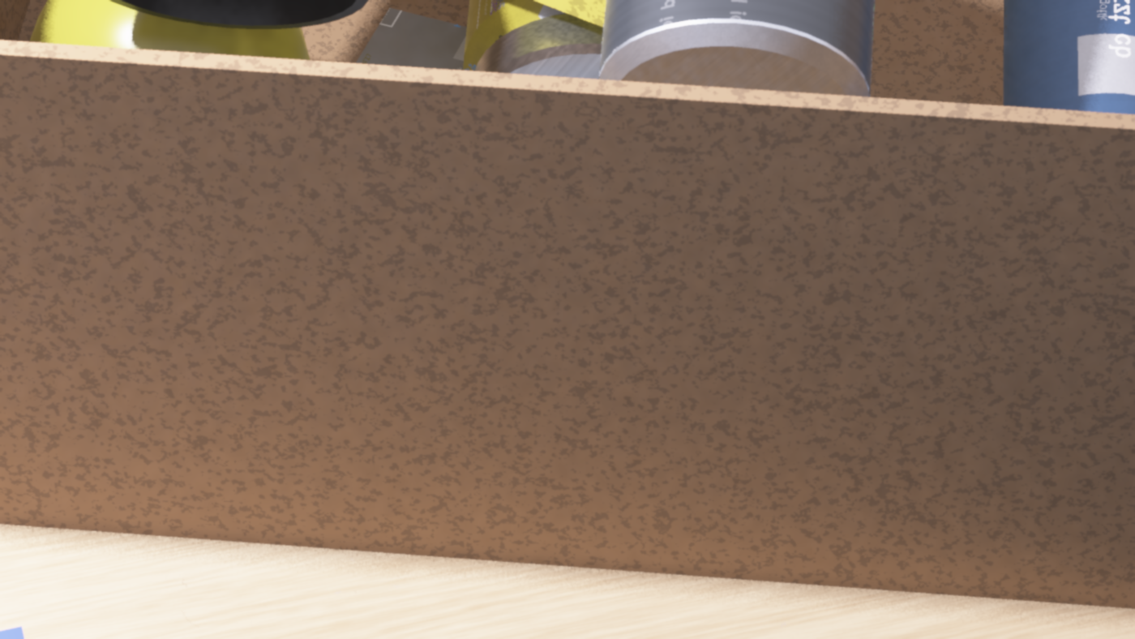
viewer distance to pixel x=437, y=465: 83.1 centimeters
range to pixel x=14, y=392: 82.5 centimeters
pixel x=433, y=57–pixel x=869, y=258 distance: 24.9 centimeters
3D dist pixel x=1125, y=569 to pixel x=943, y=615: 4.9 centimeters
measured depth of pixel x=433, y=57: 97.5 centimeters
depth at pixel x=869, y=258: 76.2 centimeters
